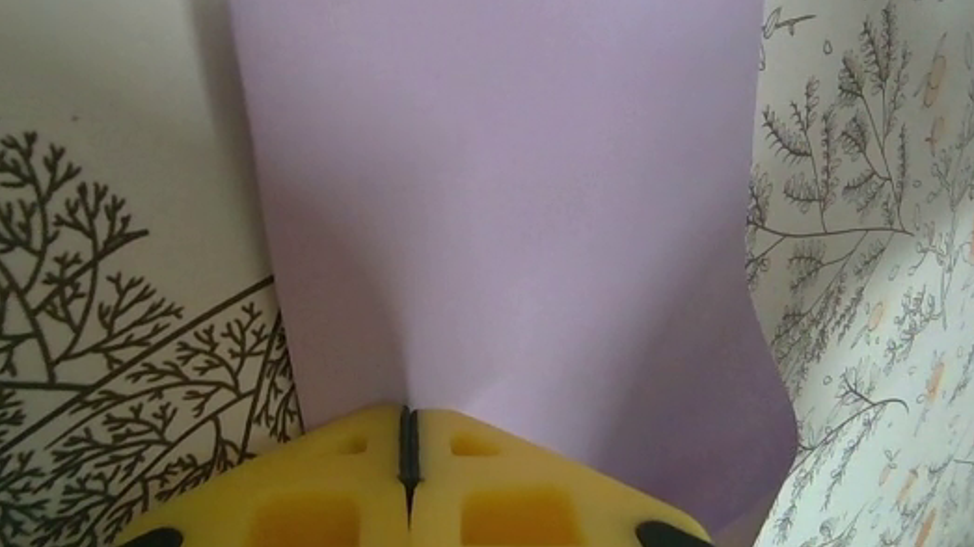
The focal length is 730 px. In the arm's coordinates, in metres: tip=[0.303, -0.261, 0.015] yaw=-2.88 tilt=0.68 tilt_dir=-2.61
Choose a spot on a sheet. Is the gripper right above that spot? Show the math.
Sheet: at (518, 179)
Where the gripper would land: (397, 437)
Error right in the image ≈ 0.020 m
Error up in the image ≈ 0.032 m
Image right, in the arm's axes = (cos(yaw), sin(yaw)) = (cos(-2.88), sin(-2.88)) = (-0.966, -0.259)
Image up, in the arm's axes = (-sin(yaw), cos(yaw)) = (0.259, -0.966)
Move = error right × image right + error up × image up = 0.020 × (-0.966, -0.259) + 0.032 × (0.259, -0.966) = (-0.011, -0.036) m
New position = tip + move = (0.303, -0.261) + (-0.011, -0.036) = (0.292, -0.297) m
Length of the move = √((-0.011)² + (-0.036)²) = 0.038 m
Lined up (within 0.02 m)? 0.038 ≥ 0.02, so no
